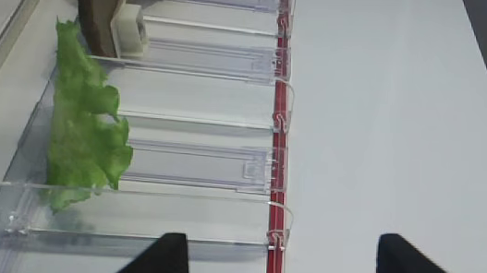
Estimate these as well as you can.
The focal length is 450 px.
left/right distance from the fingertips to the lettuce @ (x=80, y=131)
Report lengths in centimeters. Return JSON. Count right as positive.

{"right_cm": -11.8}

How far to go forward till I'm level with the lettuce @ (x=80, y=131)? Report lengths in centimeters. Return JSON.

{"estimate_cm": 14.8}

